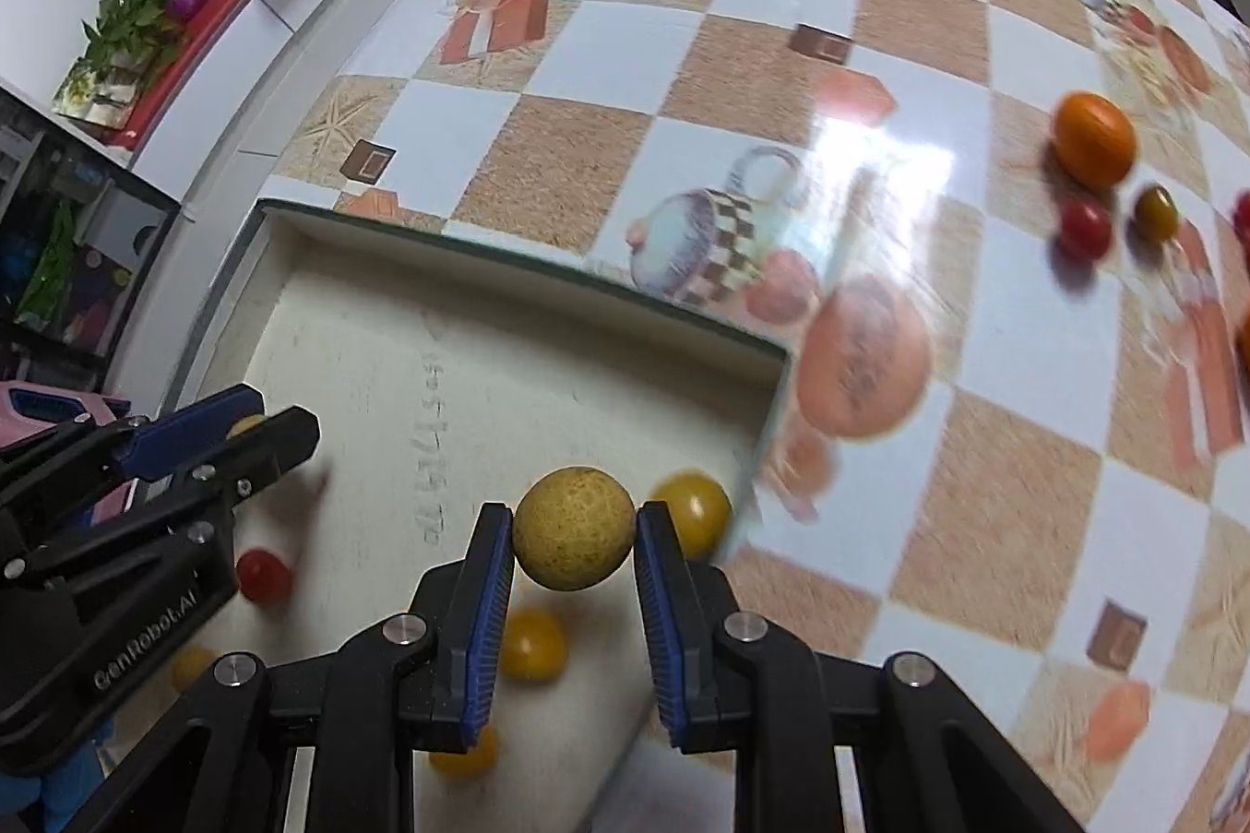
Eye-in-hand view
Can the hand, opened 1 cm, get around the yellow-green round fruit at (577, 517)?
no
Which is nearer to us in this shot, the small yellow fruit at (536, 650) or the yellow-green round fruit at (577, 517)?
yellow-green round fruit
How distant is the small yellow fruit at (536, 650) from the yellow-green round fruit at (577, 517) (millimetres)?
55
